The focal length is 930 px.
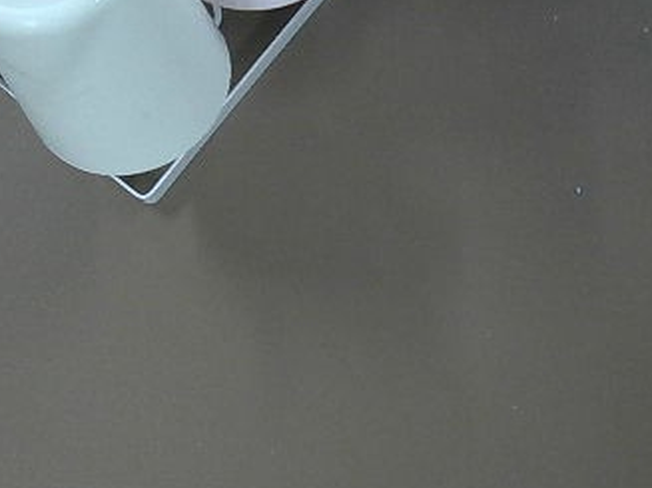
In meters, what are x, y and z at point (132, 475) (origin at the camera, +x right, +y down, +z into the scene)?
(-0.084, 0.101, 0.398)

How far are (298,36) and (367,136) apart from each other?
2.20 inches

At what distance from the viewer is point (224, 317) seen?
0.406m

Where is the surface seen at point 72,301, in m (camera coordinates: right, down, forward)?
(-0.113, 0.026, 0.409)

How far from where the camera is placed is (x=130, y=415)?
0.401 meters

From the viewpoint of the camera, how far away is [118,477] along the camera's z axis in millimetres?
398

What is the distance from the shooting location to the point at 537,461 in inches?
15.46

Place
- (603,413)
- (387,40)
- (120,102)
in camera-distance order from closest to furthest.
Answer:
(120,102)
(603,413)
(387,40)

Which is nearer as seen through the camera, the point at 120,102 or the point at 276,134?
the point at 120,102

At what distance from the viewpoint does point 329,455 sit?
396 mm

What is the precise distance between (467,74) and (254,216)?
113mm

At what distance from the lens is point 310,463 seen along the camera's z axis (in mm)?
396

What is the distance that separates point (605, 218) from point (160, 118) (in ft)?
0.667

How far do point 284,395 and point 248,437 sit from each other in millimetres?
24

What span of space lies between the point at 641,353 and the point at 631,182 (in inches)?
2.91

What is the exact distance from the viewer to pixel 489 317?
402 mm

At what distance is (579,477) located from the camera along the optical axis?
39.1cm

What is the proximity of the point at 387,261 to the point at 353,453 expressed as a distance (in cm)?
8.4

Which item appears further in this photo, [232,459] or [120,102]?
[232,459]

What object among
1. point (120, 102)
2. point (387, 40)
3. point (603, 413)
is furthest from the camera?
point (387, 40)

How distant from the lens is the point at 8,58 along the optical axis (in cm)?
27.2

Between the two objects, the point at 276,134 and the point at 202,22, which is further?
the point at 276,134

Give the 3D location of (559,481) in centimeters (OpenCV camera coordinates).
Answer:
(9.8, 10.0, 39.1)
